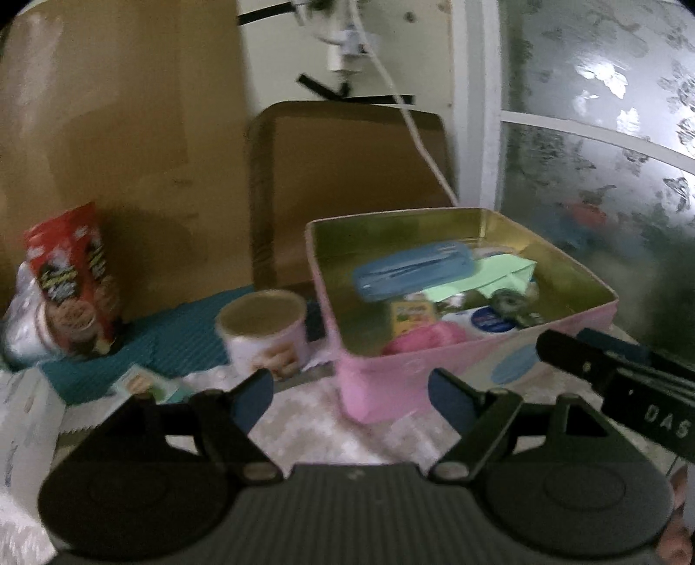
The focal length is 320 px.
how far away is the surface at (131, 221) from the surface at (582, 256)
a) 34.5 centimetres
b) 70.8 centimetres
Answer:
b
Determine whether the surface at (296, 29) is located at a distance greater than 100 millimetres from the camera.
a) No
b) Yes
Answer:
b
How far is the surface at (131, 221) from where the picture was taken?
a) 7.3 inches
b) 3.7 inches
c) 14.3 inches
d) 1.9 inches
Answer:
c
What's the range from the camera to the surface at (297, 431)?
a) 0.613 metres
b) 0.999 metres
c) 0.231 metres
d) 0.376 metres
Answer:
c
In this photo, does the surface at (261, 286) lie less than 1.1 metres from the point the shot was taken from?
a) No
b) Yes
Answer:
b
